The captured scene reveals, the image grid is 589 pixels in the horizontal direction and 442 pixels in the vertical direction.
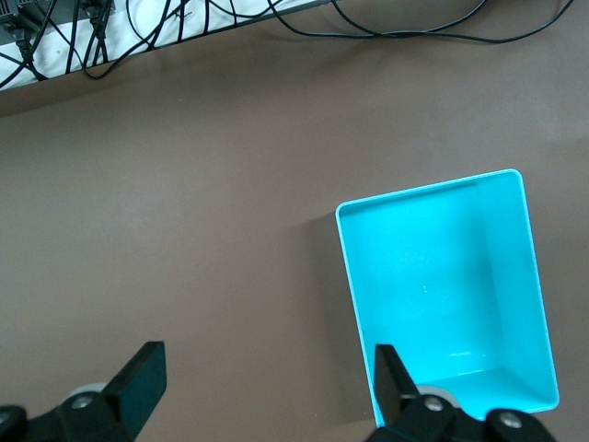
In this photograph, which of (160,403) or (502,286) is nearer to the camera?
(502,286)

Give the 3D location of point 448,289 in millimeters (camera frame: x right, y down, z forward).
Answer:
(238, 105, 556)

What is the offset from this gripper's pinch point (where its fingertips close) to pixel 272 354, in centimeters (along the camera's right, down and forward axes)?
(-2.8, 15.2, 40.8)

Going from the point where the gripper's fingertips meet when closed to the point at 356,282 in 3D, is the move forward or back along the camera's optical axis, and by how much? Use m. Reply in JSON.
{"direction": "forward", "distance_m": 0.397}

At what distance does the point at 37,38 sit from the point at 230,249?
0.443 meters

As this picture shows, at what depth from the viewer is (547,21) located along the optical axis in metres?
0.541

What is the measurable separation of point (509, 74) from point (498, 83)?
2.2 cm

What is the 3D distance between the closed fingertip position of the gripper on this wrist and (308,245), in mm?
402

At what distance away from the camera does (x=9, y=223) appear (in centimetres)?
58.1

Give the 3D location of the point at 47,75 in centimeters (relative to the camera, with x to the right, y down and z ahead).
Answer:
(-40.4, -23.9, 57.1)

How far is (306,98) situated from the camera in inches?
21.98

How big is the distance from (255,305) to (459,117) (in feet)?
1.430

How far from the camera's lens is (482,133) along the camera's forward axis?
1.803ft

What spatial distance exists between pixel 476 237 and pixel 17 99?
0.766 metres

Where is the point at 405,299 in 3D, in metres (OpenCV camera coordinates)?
(0.171, 0.122, 0.559)

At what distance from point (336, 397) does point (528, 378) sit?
282 millimetres

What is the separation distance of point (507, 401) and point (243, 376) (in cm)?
38.7

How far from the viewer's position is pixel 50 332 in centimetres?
58.5

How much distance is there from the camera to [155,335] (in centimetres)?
57.8

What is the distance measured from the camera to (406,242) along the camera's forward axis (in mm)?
556

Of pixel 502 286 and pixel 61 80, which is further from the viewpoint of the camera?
pixel 61 80

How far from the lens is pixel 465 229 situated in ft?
1.810

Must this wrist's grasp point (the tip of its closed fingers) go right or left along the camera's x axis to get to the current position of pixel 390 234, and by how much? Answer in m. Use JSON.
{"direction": "right", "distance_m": 0.157}

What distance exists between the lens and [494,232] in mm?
528
